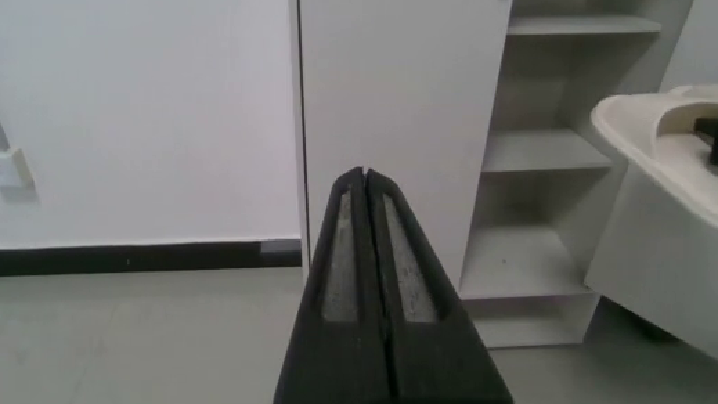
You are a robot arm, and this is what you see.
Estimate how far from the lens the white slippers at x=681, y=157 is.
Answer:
38.7 centimeters
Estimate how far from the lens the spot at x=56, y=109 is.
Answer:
73.9 centimeters
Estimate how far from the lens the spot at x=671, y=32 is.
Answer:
57.1 centimeters
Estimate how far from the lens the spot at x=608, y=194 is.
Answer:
70.2 centimeters
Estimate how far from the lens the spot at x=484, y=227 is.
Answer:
87.8 centimeters
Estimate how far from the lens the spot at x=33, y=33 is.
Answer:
68.2 centimeters
